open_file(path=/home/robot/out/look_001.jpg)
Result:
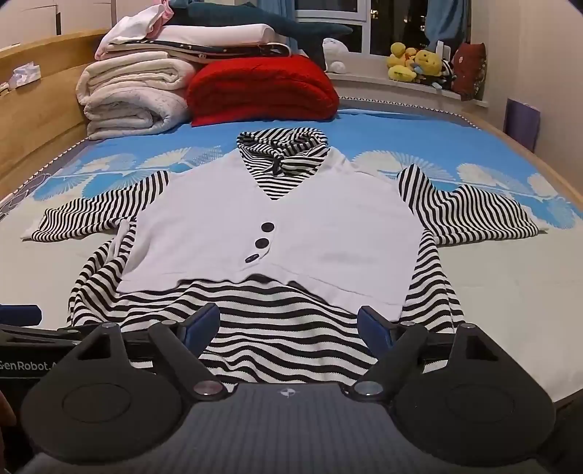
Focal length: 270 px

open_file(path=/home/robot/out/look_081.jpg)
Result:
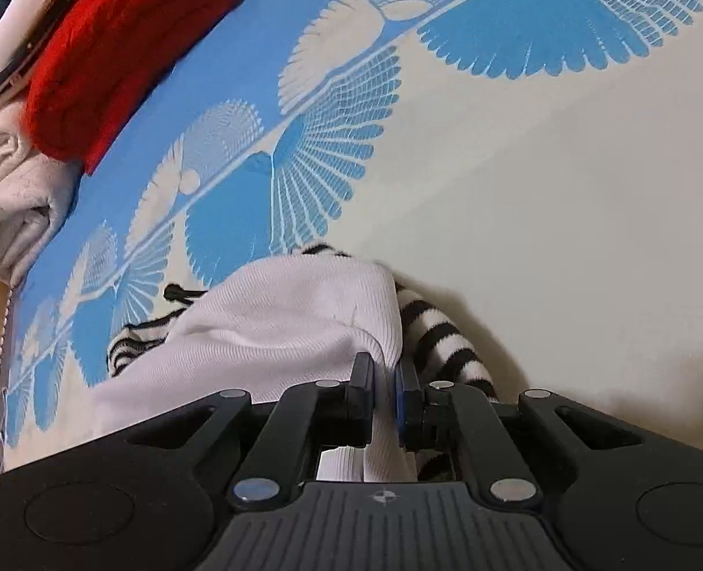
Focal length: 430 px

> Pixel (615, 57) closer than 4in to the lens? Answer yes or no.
no
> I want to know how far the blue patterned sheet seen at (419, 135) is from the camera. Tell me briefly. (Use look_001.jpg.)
33.7in or so.
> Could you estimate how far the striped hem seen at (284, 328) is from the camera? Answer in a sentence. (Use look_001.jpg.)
It's about 10.9in away.
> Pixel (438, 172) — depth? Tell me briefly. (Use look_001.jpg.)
24.4in.
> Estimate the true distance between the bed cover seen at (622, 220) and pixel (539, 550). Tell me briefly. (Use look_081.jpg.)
7.5in
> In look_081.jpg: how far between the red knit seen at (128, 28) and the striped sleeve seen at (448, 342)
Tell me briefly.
Just about 30.8in.
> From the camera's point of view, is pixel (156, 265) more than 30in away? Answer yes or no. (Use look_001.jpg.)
no
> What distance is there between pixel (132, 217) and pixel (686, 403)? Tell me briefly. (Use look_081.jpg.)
~25.2in
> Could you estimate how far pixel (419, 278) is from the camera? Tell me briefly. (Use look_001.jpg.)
Estimated at 12.7in.
